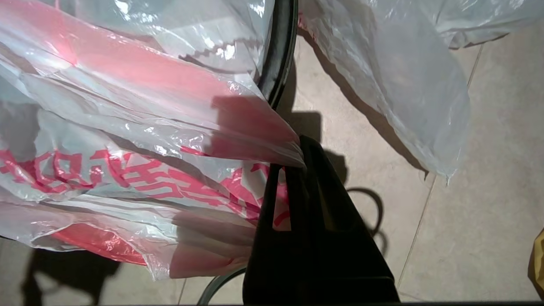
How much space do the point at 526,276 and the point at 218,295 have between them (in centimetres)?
44.6

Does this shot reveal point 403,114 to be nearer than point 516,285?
Yes

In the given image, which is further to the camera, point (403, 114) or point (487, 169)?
point (487, 169)

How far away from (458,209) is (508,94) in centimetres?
17.1

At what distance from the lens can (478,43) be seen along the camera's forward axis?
0.36 metres

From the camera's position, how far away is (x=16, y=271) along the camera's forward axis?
0.45 m

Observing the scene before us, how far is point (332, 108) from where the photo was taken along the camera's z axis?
0.40 meters

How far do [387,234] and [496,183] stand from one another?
0.17 meters

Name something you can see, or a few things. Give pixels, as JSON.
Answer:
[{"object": "new bag", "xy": [126, 171]}]

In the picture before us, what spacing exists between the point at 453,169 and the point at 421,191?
84 millimetres

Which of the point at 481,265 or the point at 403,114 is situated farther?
the point at 481,265

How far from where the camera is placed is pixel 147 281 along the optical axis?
438mm

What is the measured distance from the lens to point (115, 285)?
17.26 inches

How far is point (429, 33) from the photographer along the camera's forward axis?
0.791 ft

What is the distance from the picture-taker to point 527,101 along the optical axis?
0.38 meters

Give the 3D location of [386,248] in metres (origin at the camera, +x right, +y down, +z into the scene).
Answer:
(0.167, 0.139, 0.404)

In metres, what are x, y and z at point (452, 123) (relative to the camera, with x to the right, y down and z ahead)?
(0.196, -0.032, 0.300)

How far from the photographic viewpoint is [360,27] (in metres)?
0.24
